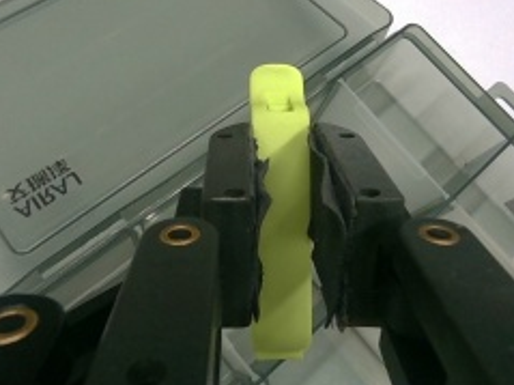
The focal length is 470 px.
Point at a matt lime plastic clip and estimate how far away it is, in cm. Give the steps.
Location: (282, 330)
Edges: (279, 65), (282, 357)
Apparent span = √((282 − 279)² + (357 − 65)²) = 292 px
Physical span ≈ 6.3 cm
Distance = focal length × physical span ÷ apparent span = 470 × 6.3 ÷ 292 = 10.1 cm
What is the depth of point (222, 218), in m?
0.08
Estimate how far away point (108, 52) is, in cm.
21.7
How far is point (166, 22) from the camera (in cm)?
22.7
